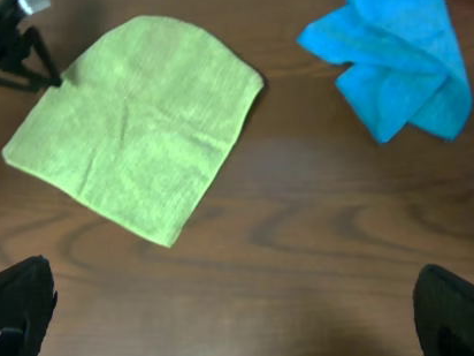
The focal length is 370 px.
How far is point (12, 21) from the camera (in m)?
0.431
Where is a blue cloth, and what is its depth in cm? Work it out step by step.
Position in the image: (389, 33)
Edges: (348, 100), (449, 20)
Apparent span = sqrt((449 - 348)^2 + (100 - 20)^2) = 129 px
Actual span ≈ 16.9 cm
Distance from the camera = focal length * actual span / apparent span = 370 * 16.9 / 129 = 48.5 cm
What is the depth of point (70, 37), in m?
0.595
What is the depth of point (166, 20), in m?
0.552
